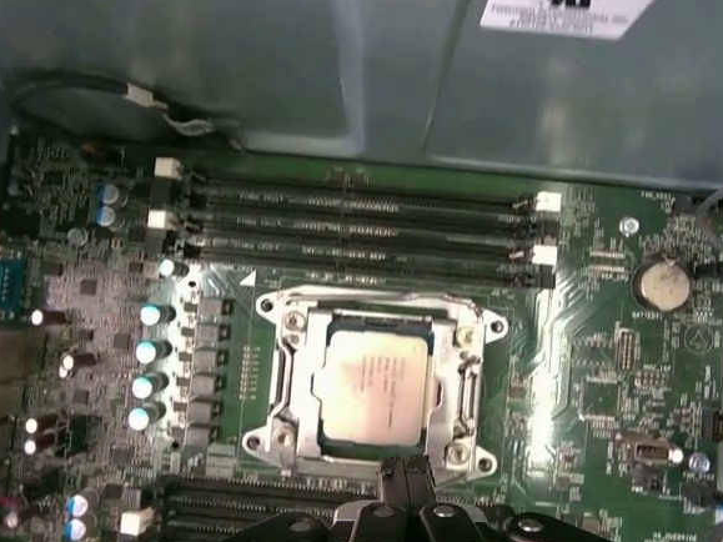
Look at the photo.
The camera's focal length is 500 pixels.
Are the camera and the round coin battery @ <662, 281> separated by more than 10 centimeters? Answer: yes
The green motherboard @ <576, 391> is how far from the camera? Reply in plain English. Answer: From the lens, the green motherboard @ <576, 391> is about 19.9 centimeters away.
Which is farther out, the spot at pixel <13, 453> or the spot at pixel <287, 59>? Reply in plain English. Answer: Seen from the camera, of the spot at pixel <13, 453> and the spot at pixel <287, 59> the further one is the spot at pixel <13, 453>.
